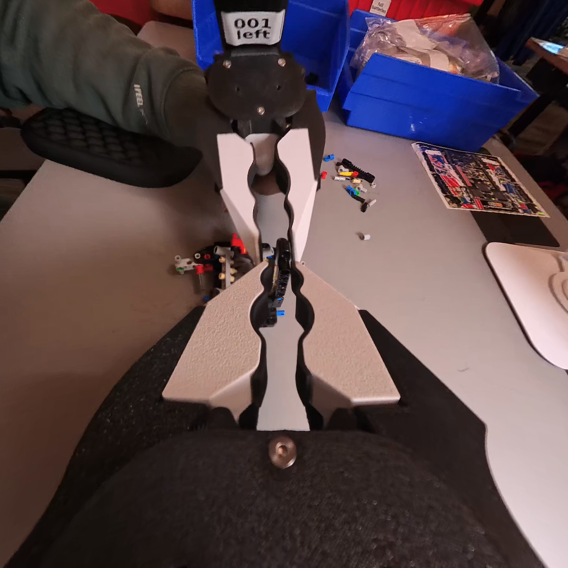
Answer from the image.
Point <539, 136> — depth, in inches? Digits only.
94.5

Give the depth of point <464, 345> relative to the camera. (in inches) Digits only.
9.6

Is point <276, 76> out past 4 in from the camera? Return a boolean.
true

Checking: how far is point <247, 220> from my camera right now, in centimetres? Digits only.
17.1

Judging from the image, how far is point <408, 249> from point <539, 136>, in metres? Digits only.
3.515

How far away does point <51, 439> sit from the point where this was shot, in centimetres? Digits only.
15.2

